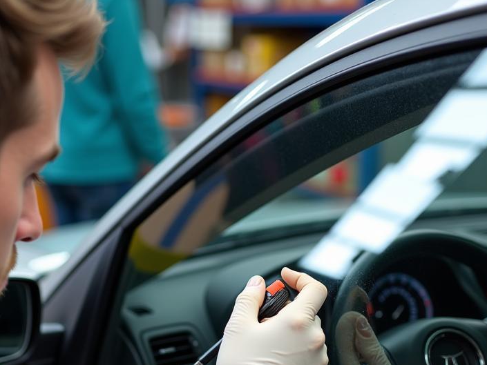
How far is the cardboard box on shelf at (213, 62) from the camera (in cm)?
637.5
